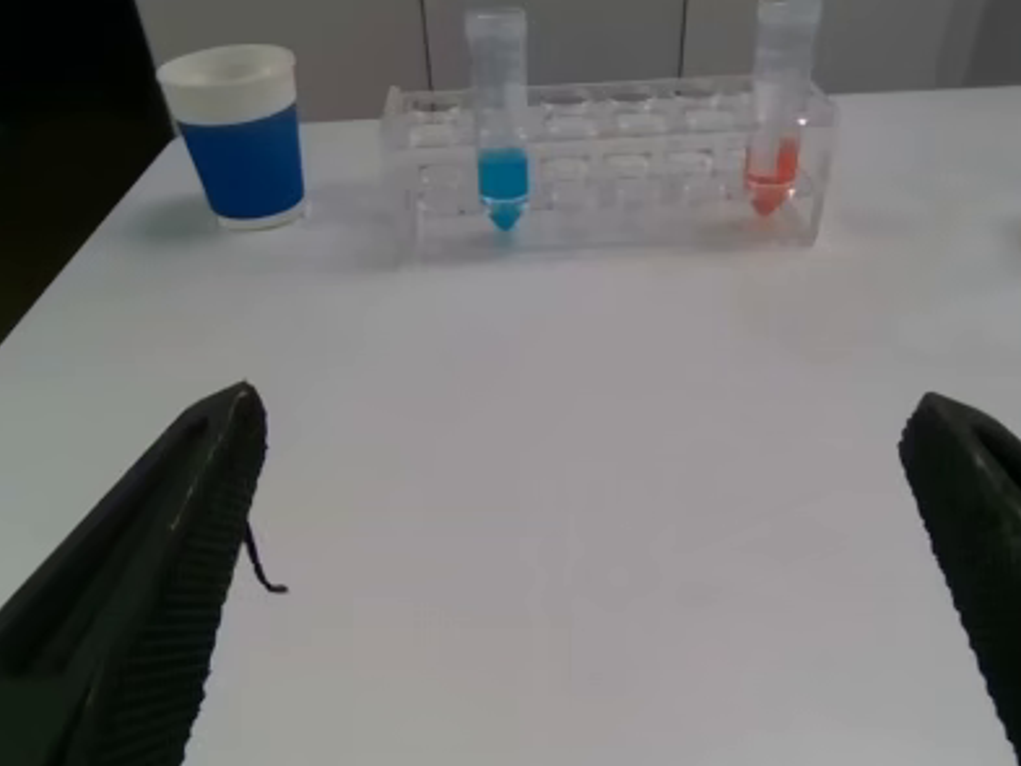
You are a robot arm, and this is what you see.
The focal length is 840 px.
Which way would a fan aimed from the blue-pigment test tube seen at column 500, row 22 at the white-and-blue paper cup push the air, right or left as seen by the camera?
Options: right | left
left
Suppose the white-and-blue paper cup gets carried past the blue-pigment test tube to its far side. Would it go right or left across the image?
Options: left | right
right
